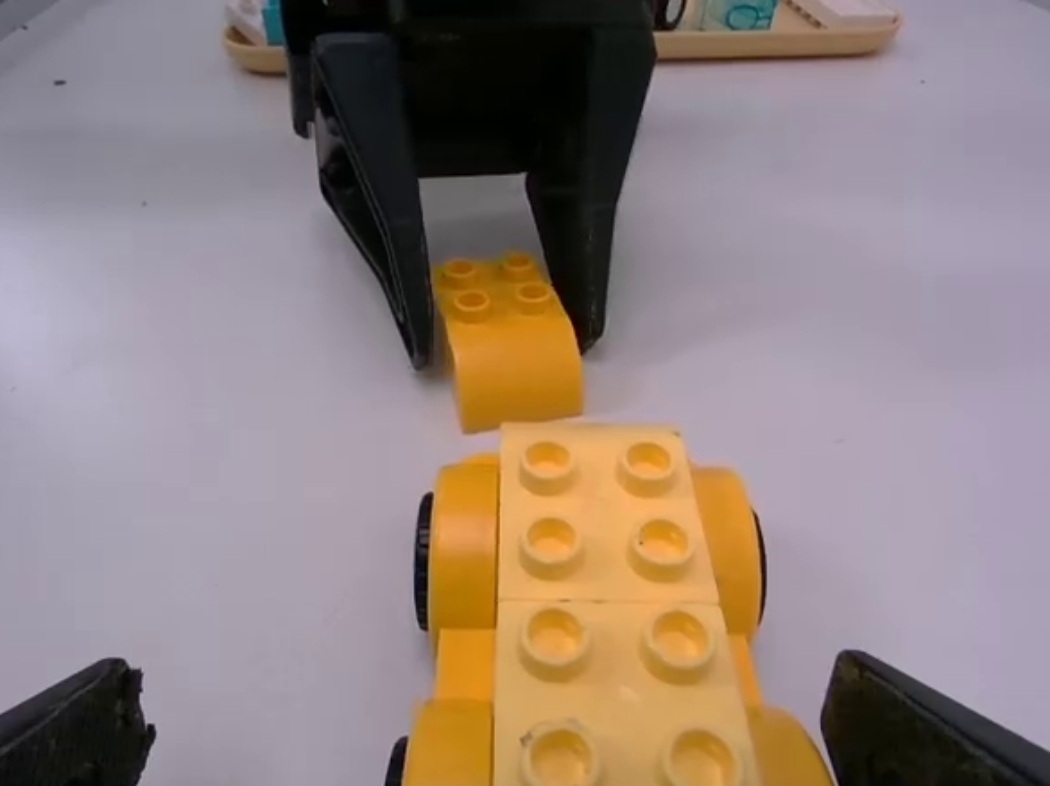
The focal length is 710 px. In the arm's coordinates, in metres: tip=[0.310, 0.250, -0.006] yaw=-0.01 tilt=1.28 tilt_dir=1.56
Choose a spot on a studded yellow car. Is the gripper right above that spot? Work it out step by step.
Studded yellow car: pixel (611, 708)
Spot straight below the gripper: (484, 695)
Error right in the image ~ 0.016 m
Error up in the image ~ -0.005 m
Image right, in the arm's axes = (cos(yaw), sin(yaw)) = (cos(-0.01), sin(-0.01)) = (1.000, -0.010)
Image up, in the arm's axes = (-sin(yaw), cos(yaw)) = (0.010, 1.000)
Move = error right * image right + error up * image up = 0.016 * (1.000, -0.010) + (-0.005) * (0.010, 1.000) = (0.016, -0.005) m
Target = tip + move = (0.310, 0.250) + (0.016, -0.005) = (0.326, 0.245) m
Distance to move = sqrt(0.016**2 + (-0.005)**2) = 0.017 m
Lined up (within 0.02 m)? 0.017 < 0.02, so yes
